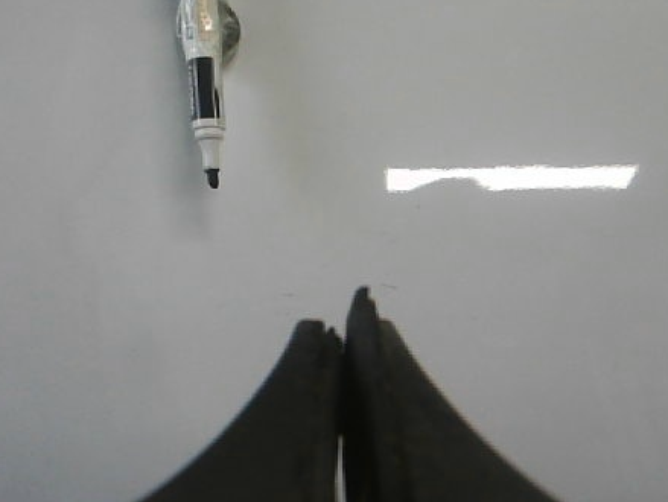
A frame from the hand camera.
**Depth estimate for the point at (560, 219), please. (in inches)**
14.2 inches

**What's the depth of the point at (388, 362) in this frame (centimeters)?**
10.7 centimeters

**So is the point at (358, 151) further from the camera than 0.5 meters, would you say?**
no

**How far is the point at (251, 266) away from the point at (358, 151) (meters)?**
0.076 meters

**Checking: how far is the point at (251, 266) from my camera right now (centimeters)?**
36.1 centimeters

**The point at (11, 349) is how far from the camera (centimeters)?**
36.2 centimeters

